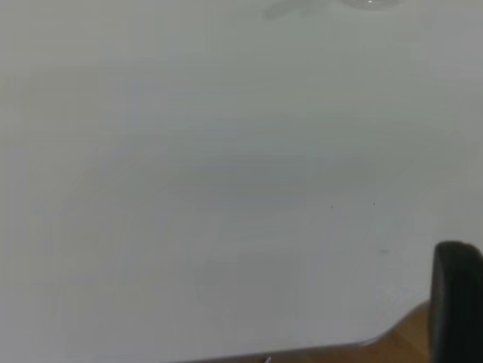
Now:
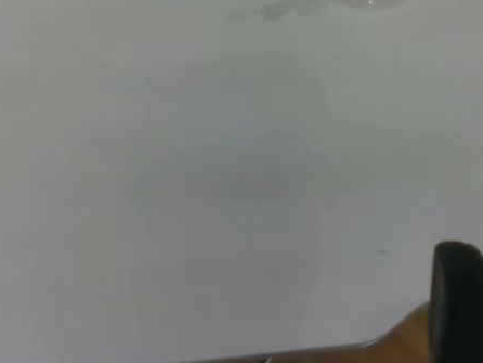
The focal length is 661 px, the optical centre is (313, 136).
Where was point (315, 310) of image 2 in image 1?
[315, 309]
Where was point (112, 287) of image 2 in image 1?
[112, 286]
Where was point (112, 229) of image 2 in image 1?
[112, 228]
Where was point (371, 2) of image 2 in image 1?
[371, 2]
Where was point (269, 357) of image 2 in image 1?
[268, 356]
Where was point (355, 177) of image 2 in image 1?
[355, 176]
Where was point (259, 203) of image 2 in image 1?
[259, 202]
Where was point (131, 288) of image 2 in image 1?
[131, 287]
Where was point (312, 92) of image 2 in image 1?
[312, 92]
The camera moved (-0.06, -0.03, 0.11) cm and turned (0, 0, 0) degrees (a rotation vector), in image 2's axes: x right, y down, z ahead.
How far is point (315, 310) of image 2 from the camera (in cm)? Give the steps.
Same point in image 1: (315, 309)
Lens distortion: small
With the camera's turn undone = (315, 309) rotated by (0, 0, 0) degrees = (315, 309)
Parallax in y = 309 - 310 = -1 px, too small to triangulate
Depth ≈ 45.9 cm
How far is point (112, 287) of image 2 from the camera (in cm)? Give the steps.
Same point in image 1: (112, 286)
Lens distortion: small
With the camera's turn undone = (112, 286) rotated by (0, 0, 0) degrees = (112, 286)
Parallax in y = 286 - 287 = -1 px, too small to triangulate
Depth ≈ 45.8 cm
